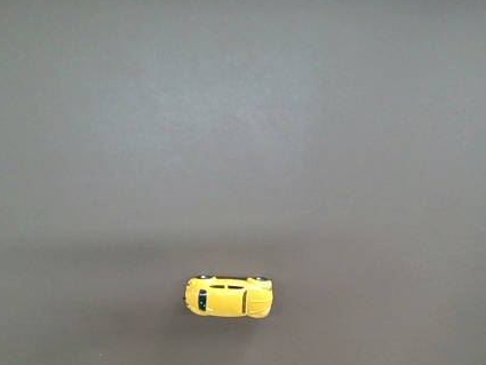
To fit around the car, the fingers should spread 4.7 centimetres.
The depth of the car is 51.8 centimetres.
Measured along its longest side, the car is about 10.5 centimetres.
